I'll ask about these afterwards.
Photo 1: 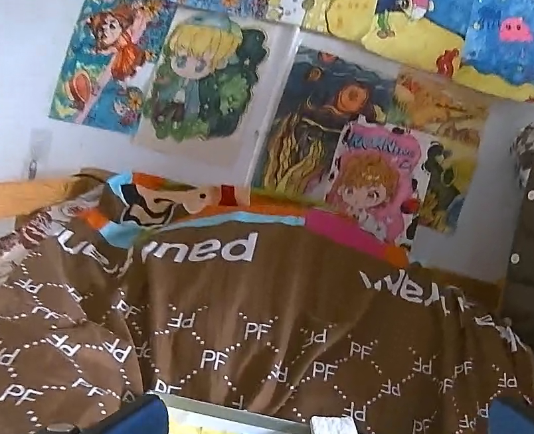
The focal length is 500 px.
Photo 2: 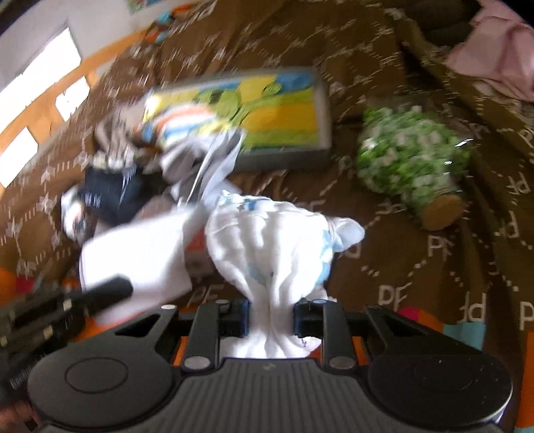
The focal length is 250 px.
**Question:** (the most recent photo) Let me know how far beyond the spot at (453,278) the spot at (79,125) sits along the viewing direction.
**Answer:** It's 19.9 cm farther away.

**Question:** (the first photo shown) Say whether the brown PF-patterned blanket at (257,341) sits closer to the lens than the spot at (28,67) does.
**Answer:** yes

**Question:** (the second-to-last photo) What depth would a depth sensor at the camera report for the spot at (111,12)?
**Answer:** 117.1 cm or so.

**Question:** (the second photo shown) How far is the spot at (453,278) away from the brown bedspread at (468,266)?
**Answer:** They're about 1.8 cm apart.

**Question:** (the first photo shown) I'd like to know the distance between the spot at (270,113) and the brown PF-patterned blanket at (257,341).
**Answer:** approx 69.5 cm

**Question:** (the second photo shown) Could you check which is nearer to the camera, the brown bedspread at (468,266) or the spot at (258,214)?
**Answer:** The spot at (258,214), by the look of it.

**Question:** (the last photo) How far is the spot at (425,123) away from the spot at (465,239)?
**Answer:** Roughly 12.9 cm.

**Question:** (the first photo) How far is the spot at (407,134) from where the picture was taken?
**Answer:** Somewhere near 119.3 cm.

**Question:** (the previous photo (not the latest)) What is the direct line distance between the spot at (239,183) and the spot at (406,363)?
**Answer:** Estimated: 65.7 cm.

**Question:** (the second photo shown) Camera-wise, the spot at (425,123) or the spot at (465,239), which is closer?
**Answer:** Pretty sure it's the spot at (465,239).

